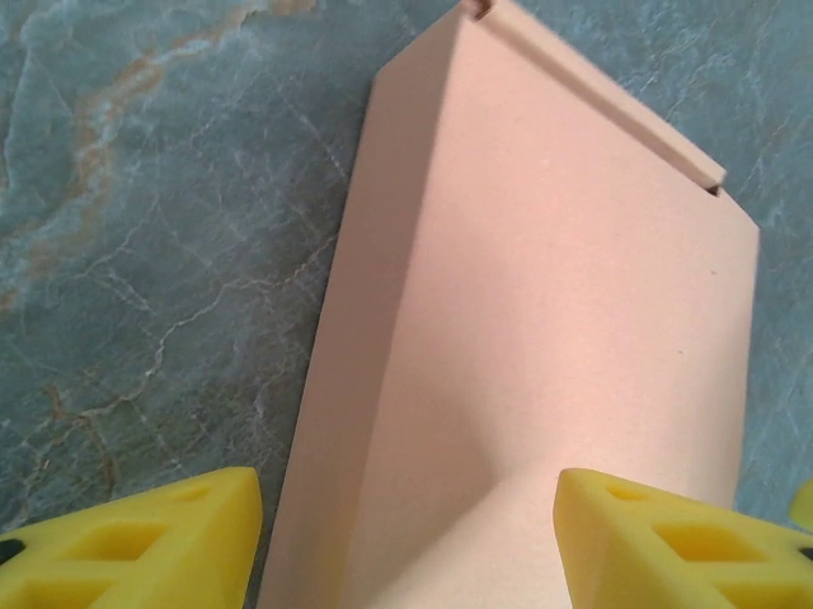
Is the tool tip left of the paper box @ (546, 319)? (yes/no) yes
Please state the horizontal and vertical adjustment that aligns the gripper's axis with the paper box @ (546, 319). right 0.030 m, then up 0.022 m
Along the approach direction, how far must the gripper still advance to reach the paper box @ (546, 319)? 0.027 m
